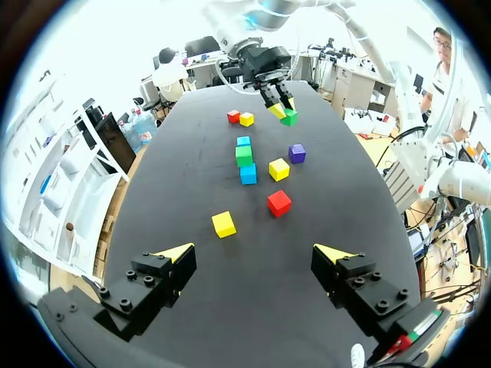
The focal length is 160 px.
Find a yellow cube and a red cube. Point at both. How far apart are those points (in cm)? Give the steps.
Yellow cube: at (224, 224), depth: about 25.1 cm
Red cube: at (279, 202), depth: about 26.9 cm
Gap across the image: about 9.7 cm
Depth gap = 26.9 - 25.1 = 1.8 cm
Straight-line distance = sqrt(gap across the image^2 + depth gap^2) = sqrt(9.7^2 + 1.8^2) = 9.9 cm
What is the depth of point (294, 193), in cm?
31.3
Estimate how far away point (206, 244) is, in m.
0.260
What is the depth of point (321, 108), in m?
0.529
